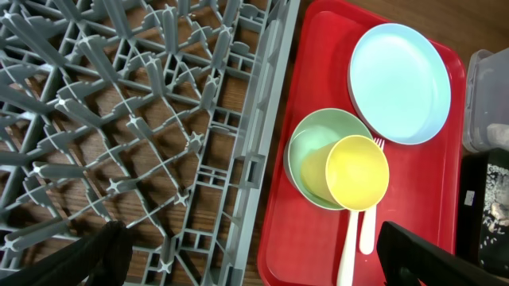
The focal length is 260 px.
Would the hand remain short of the red tray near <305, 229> following a 30 cm forward move along its axis?
no
What is the remaining forward travel for the fingers to reach the thin white utensil near <367, 241>?
18.2 cm
You're trying to reach the thin white utensil near <367, 241>. Move left or right?
right
